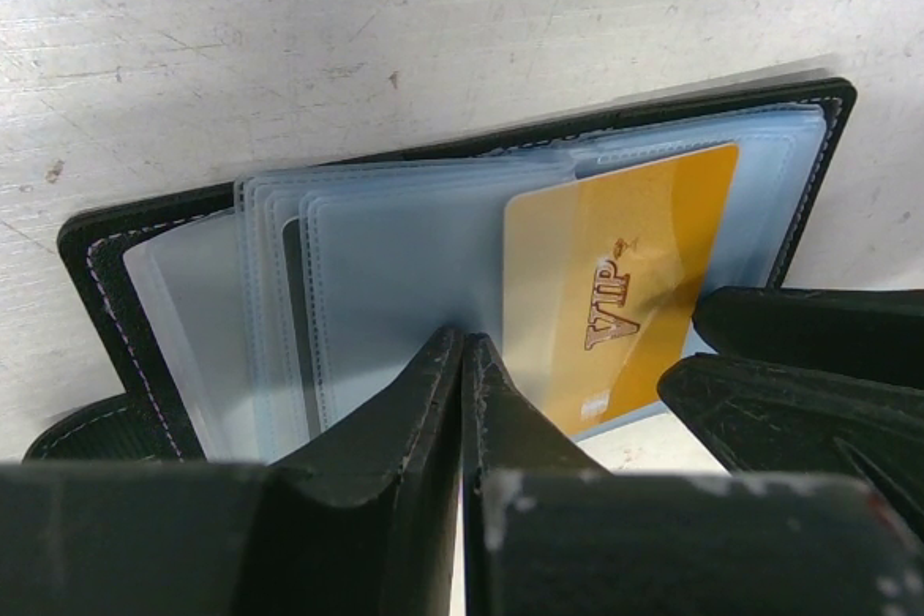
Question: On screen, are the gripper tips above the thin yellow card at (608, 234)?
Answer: no

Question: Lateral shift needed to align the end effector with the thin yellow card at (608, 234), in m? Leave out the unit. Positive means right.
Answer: 0.031

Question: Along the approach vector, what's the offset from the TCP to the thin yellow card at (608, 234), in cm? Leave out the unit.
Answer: 1.7

